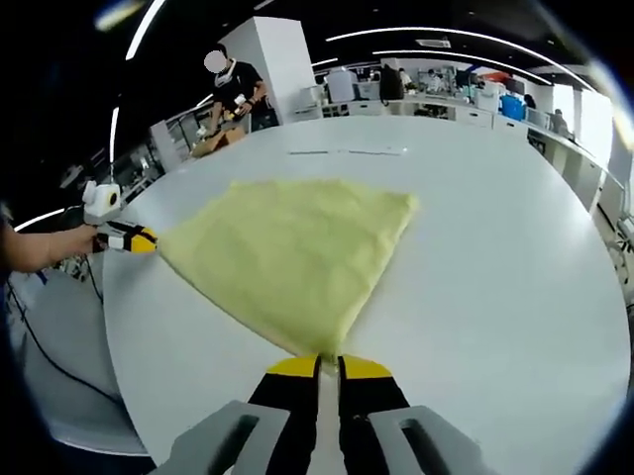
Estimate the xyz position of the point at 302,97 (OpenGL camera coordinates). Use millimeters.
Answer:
(-291, 1982, -2039)

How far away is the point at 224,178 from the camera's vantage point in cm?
48.7

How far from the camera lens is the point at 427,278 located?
15.7 centimetres

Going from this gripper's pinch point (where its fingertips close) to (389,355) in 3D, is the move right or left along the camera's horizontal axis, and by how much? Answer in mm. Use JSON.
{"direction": "right", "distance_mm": 30}

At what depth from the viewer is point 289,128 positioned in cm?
91.8

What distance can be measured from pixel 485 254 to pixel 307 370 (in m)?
0.185

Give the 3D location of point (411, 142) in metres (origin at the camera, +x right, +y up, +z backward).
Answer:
(0.207, 0.275, -0.422)

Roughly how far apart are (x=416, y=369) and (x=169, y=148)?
600.1 cm

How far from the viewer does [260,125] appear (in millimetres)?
1351

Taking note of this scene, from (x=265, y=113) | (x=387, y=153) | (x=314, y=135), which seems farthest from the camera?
(x=265, y=113)

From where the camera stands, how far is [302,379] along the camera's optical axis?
8.0 centimetres

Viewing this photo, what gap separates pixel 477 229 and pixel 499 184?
6.29 inches

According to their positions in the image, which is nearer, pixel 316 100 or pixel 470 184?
pixel 470 184

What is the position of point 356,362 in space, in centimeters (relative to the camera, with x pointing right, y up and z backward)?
(1.5, -5.4, -9.6)

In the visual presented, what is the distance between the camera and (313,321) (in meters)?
0.149

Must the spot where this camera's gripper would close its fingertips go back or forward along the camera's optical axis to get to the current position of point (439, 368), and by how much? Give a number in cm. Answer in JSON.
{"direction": "back", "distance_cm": 2.2}

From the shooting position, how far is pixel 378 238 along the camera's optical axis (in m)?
0.193

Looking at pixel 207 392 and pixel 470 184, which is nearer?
pixel 207 392

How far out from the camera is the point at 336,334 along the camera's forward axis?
0.137m

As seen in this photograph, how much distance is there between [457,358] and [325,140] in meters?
0.608

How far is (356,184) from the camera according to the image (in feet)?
0.950

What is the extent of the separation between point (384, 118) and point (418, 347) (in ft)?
2.986

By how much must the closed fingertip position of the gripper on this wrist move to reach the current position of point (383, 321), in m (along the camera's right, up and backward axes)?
(0.030, 0.009, -0.013)

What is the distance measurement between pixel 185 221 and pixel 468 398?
47.6 cm

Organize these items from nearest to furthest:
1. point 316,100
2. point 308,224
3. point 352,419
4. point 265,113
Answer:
point 352,419 → point 308,224 → point 265,113 → point 316,100

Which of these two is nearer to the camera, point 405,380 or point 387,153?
point 405,380

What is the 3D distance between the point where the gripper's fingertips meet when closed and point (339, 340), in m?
0.007
